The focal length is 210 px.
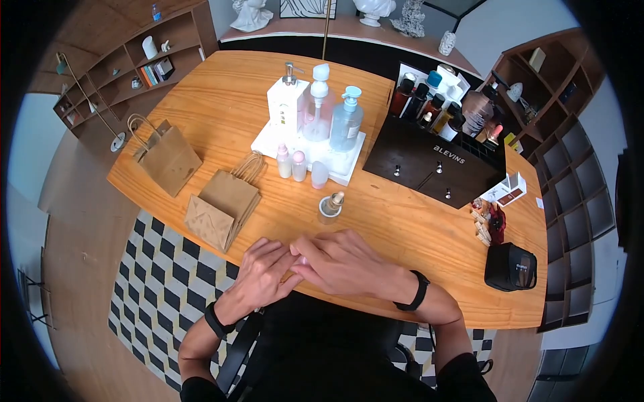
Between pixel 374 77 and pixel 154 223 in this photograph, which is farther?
pixel 154 223

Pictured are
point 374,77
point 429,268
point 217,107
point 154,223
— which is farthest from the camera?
point 154,223

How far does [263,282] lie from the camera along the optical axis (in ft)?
0.876

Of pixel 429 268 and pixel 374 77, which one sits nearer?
pixel 429 268

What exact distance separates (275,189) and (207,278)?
3.068ft

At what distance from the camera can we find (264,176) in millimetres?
471

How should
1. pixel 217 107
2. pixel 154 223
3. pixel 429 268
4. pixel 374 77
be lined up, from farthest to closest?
pixel 154 223 > pixel 374 77 > pixel 217 107 > pixel 429 268

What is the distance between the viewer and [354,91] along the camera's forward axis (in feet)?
1.173

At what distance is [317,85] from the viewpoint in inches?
14.70

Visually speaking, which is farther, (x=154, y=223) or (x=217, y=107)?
(x=154, y=223)

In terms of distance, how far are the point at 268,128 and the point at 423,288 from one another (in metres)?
0.484

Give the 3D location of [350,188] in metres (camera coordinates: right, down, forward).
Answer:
(0.072, -0.028, 0.473)

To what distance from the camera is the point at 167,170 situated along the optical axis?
0.379m

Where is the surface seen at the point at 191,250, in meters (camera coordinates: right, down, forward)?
(-0.801, 0.311, 1.078)

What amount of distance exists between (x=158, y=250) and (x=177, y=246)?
0.182 m

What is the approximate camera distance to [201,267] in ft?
3.422

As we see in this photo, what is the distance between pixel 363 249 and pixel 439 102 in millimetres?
307

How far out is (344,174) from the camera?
18.11 inches

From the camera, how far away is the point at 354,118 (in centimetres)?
42.2

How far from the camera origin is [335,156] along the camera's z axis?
484mm

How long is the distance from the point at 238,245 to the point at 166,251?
1.098 m

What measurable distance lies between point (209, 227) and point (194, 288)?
928 millimetres

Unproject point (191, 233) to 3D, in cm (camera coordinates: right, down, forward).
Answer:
(-29.7, 7.7, 40.4)
